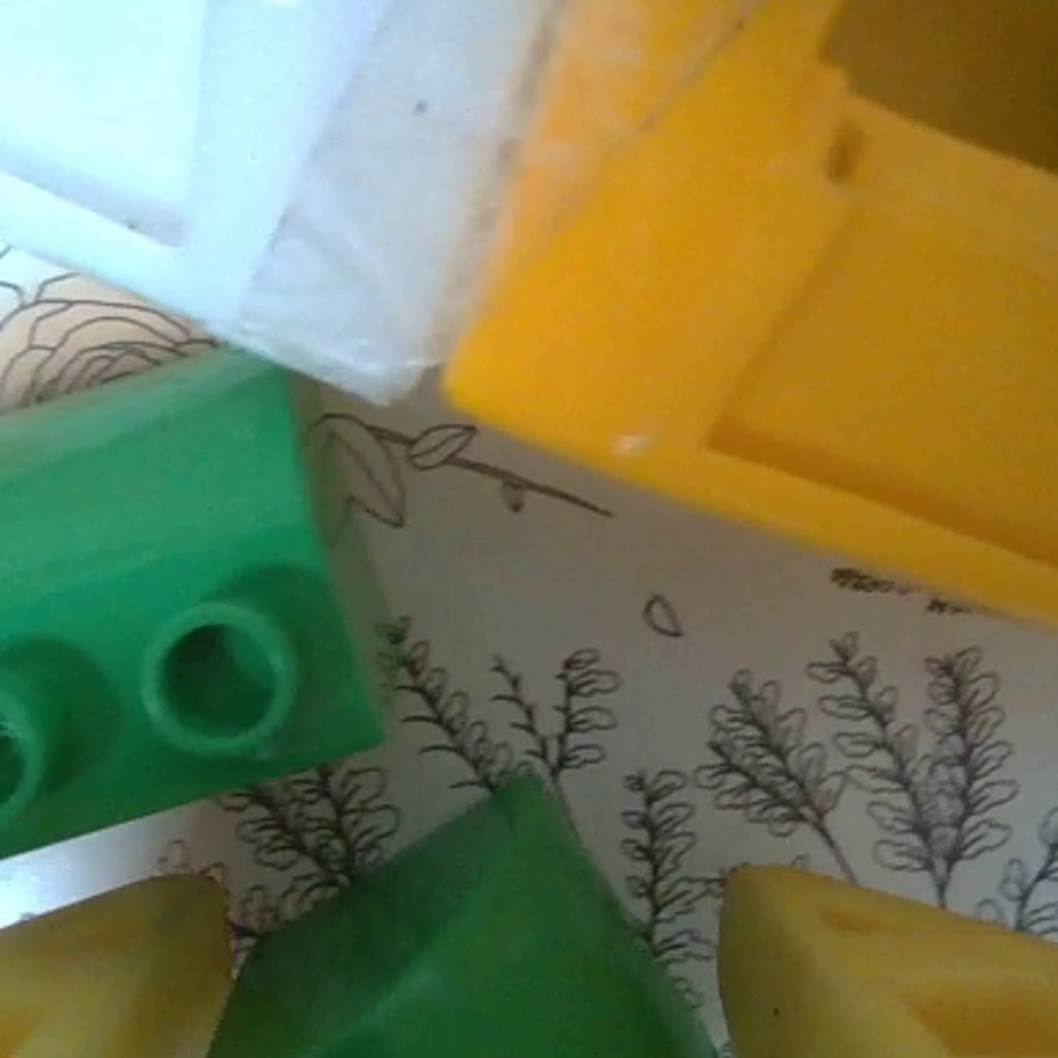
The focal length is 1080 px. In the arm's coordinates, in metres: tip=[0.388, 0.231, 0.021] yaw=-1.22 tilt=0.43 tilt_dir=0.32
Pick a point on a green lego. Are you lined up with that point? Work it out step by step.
Green lego: pixel (433, 949)
Where the gripper would land: (476, 921)
Error right in the image ≈ -0.003 m
Error up in the image ≈ 0.005 m, after correcting for the viewing angle (in raw pixels, the point is below the landing spot)
Image right, in the arm's axes = (cos(yaw), sin(yaw)) = (cos(-1.22), sin(-1.22)) = (0.344, -0.939)
Image up, in the arm's axes = (-sin(yaw), cos(yaw)) = (0.939, 0.344)
Move = error right × image right + error up × image up = -0.003 × (0.344, -0.939) + 0.005 × (0.939, 0.344) = (0.004, 0.005) m
Goal = tip + move = (0.388, 0.231) + (0.004, 0.005) = (0.392, 0.236) m
Distance to move = √(0.004² + 0.005²) = 0.006 m
Lined up (within 0.02 m)? 0.006 < 0.02, so yes
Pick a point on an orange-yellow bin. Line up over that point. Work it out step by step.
Orange-yellow bin: pixel (869, 265)
Where the gripper would land: (476, 921)
Error right in the image ≈ 0.020 m
Error up in the image ≈ 0.048 m
Image right, in the arm's axes = (cos(yaw), sin(yaw)) = (cos(-1.22), sin(-1.22)) = (0.344, -0.939)
Image up, in the arm's axes = (-sin(yaw), cos(yaw)) = (0.939, 0.344)
Move = error right × image right + error up × image up = 0.020 × (0.344, -0.939) + 0.048 × (0.939, 0.344) = (0.052, -0.002) m
Goal = tip + move = (0.388, 0.231) + (0.052, -0.002) = (0.440, 0.229) m
Distance to move = √(0.052² + (-0.002)²) = 0.052 m
Lined up before the move (within 0.02 m)? 0.052 ≥ 0.02, so no
